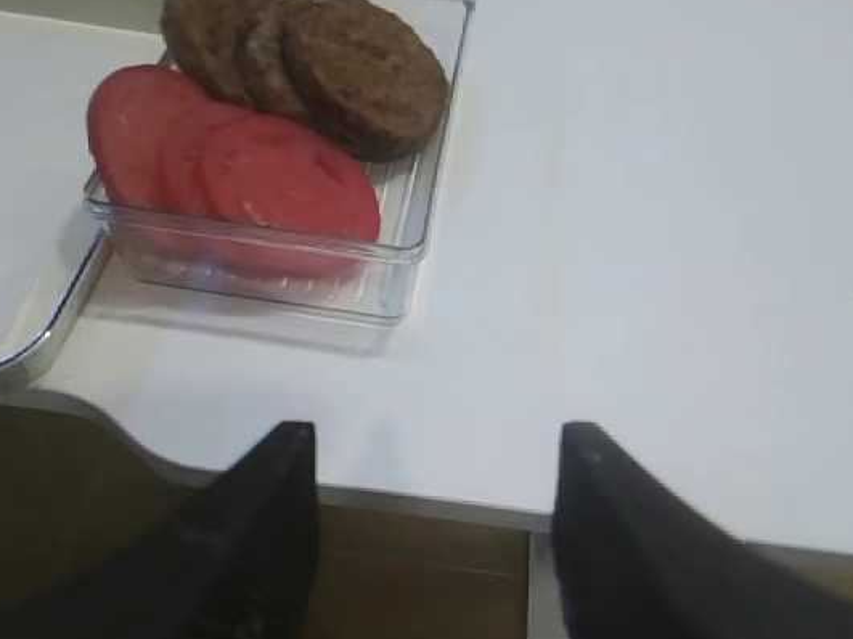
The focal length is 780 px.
* **object width the dark brown patty at 370,81:** 3.3 inches.
* **Euclidean the red round slice at 270,172–the dark brown patty at 370,81:** 3.0 inches.
